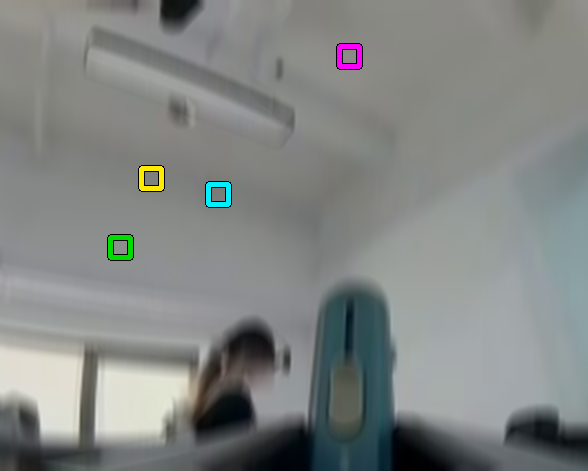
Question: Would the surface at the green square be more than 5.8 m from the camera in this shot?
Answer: No

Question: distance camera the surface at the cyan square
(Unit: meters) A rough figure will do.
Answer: 3.4 m

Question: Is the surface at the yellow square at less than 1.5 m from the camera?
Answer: No

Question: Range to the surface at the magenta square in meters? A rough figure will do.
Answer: 2.3 m

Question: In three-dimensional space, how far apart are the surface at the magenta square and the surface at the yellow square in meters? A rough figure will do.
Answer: 2.0 m

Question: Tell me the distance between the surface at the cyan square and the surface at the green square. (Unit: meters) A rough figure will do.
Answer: 1.1 m

